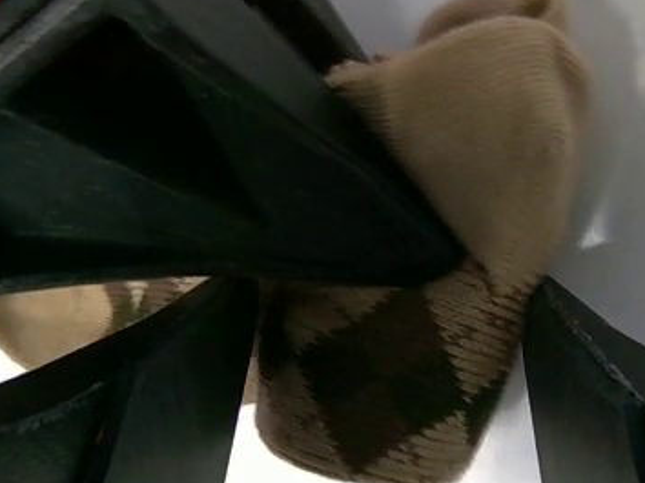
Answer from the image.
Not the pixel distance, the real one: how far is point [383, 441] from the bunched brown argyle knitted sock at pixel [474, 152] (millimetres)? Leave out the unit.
60

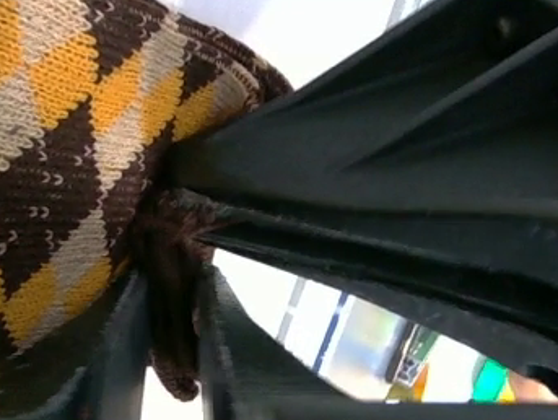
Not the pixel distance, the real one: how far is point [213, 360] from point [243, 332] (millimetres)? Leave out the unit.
11

